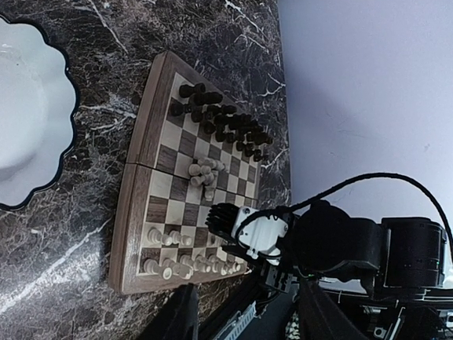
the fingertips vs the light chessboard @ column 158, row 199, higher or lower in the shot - Lower
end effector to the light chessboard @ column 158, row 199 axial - 18.4 centimeters
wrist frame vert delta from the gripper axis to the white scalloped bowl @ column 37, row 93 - Up: 6.0 centimeters
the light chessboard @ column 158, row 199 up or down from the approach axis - Down
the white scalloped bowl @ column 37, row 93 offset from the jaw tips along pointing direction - 12.2 centimeters
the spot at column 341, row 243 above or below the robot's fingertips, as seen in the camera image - Above
